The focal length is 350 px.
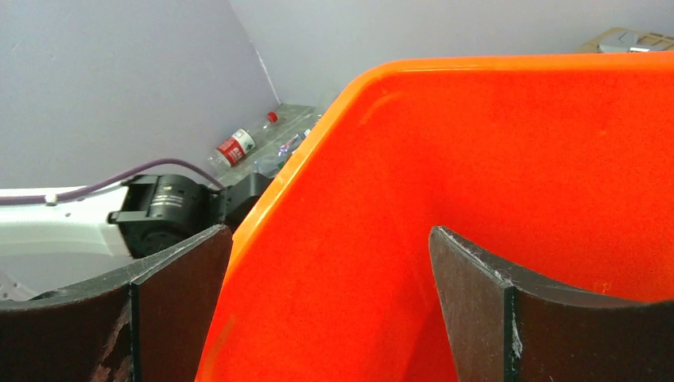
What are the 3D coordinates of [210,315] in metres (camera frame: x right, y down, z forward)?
(-0.049, 0.046, 0.126)

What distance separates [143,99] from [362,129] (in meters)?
0.701

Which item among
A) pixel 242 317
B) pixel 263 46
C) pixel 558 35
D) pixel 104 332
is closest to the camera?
pixel 104 332

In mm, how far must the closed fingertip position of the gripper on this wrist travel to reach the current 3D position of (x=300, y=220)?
99

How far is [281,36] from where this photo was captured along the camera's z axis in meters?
0.901

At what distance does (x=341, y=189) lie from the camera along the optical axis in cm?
27.8

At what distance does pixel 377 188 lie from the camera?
1.036 ft

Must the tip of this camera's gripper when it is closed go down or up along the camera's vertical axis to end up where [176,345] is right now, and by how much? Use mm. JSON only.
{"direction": "down", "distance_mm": 27}

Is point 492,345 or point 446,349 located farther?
point 446,349

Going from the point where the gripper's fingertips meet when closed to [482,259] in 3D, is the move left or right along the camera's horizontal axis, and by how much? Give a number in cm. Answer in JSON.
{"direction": "right", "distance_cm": 4.6}

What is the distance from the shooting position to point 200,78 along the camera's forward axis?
0.886 metres

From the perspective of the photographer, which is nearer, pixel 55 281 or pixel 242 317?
pixel 242 317

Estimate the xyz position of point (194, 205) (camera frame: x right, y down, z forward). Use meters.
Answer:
(-0.150, 0.016, 0.347)

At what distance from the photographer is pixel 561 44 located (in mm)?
561

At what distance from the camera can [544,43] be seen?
574 mm

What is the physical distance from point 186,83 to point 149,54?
10.5 cm

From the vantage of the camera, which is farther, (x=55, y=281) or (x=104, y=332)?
(x=55, y=281)

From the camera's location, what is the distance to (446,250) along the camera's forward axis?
12.5cm

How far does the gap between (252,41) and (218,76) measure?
0.150m

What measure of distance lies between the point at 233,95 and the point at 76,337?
0.991 meters

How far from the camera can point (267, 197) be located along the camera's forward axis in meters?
0.233

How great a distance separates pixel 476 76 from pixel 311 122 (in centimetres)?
74.8

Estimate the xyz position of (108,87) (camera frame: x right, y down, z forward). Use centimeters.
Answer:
(-49.7, -21.6, 72.2)

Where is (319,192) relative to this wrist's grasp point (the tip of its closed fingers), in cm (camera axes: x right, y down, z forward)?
(-1.2, -1.7, 11.0)

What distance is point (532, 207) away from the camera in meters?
0.304

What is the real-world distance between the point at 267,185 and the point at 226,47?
0.733 m

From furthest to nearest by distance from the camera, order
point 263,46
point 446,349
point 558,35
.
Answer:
point 263,46 > point 558,35 > point 446,349
